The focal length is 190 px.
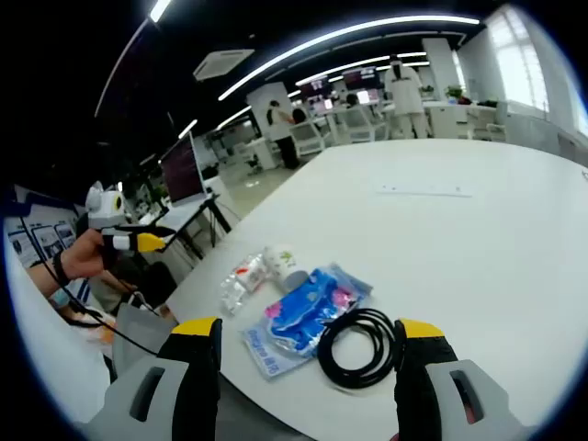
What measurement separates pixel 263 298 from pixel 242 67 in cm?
443.0

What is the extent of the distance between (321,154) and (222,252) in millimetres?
817

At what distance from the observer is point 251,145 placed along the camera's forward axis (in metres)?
3.789

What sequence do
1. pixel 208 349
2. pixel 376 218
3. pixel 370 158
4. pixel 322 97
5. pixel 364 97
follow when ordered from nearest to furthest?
1. pixel 208 349
2. pixel 376 218
3. pixel 370 158
4. pixel 364 97
5. pixel 322 97

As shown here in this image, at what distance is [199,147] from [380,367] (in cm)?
540.9

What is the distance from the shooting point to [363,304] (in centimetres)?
28.5

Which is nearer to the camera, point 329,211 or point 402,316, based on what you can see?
point 402,316

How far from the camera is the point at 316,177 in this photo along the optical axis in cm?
80.4

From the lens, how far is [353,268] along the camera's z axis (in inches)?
13.97

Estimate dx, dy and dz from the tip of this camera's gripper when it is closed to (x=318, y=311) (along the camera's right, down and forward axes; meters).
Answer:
(0.013, 0.072, 0.149)

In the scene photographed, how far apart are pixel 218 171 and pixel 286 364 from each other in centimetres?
493.6

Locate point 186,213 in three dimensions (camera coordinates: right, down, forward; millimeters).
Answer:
(-396, -51, 583)

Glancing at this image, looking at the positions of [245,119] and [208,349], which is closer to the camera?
[208,349]

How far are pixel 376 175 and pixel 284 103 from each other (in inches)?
169.25

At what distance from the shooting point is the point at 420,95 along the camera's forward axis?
5.907ft

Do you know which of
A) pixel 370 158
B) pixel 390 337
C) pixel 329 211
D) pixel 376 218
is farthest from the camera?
pixel 370 158

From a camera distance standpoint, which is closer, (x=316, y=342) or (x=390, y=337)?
(x=390, y=337)

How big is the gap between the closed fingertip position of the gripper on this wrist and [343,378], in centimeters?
15.5

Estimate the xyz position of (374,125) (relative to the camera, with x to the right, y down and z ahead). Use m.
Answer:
(0.988, -1.417, 2.281)

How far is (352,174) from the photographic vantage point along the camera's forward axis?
71.1 centimetres

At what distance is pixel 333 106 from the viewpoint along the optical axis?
3.016 m

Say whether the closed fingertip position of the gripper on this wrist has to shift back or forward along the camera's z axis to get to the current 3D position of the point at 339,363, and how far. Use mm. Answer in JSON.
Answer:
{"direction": "forward", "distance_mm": 92}

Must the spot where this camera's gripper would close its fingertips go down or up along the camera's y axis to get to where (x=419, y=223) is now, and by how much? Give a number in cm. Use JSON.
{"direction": "up", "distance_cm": 6.6}

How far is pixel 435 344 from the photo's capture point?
0.065 m

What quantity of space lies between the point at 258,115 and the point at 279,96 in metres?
0.700

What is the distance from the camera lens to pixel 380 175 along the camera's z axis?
24.48 inches

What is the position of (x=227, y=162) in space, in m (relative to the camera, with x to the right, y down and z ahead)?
(-1.889, -1.666, 4.444)
